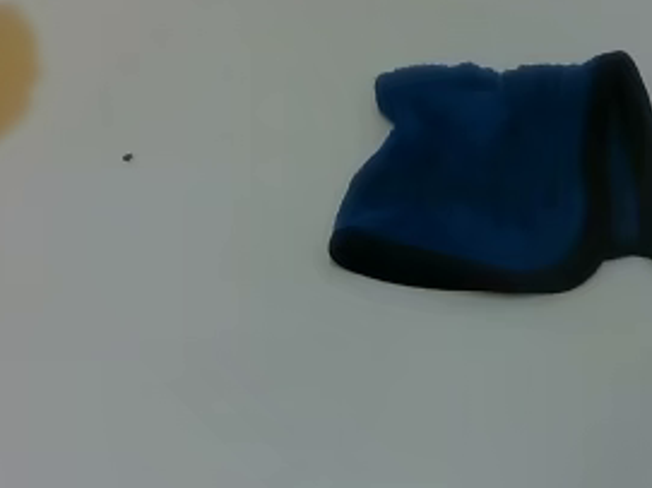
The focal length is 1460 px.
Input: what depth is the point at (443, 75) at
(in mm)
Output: It's roughly 606 mm from the lens.
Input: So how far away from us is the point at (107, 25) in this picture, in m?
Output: Close to 0.647 m.
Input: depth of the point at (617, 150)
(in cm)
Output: Maybe 58.3 cm.
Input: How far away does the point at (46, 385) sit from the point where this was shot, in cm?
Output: 54.3 cm from the camera.
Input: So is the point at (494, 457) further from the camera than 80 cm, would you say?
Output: no
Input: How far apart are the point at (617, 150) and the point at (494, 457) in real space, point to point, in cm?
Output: I'd say 14.5 cm.
